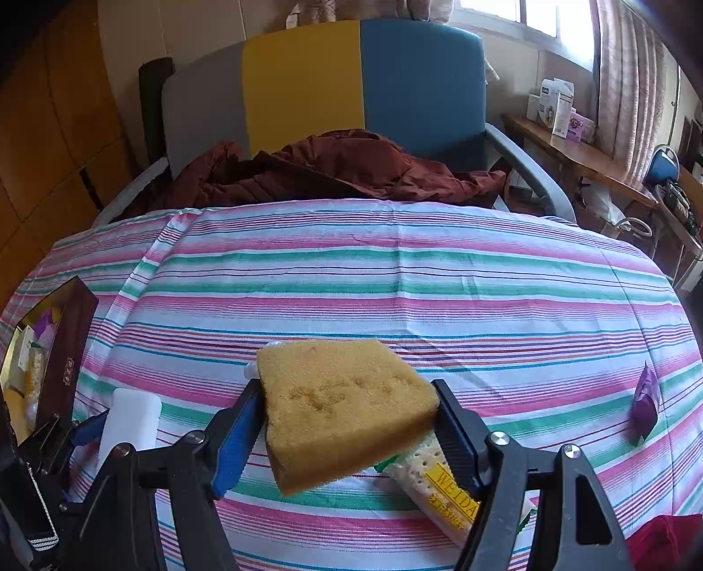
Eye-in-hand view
**Question:** So how far away from us is the cracker packet at (442, 483) in this picture? In centimetres, please. A rough figure will do.
**Answer:** 12 centimetres

**Question:** Along the viewing direction, how far away is the yellow sponge at (344, 407)? In centimetres, please. A rough figure will do.
**Answer:** 9 centimetres

**Question:** Give the depth of pixel (173, 491) relative to the camera. In centimetres, please. A rough figure will do.
**Answer:** 4 centimetres

**Question:** Ranking pixel (248, 518) and pixel (487, 435) by distance from the camera, which comes out farther?
**Answer:** pixel (248, 518)

**Question:** What is the Euclidean distance between the cracker packet at (442, 483) and the yellow sponge at (344, 407)? In centimetres, please. A rough figure will do.
**Answer:** 10 centimetres

**Question:** Between pixel (487, 435) and pixel (335, 424), how far is it? In centimetres, please. A rough figure will do.
**Answer:** 5 centimetres

**Question:** Is it pixel (408, 202) or pixel (518, 240) that's farther from the camera?
**Answer:** pixel (408, 202)

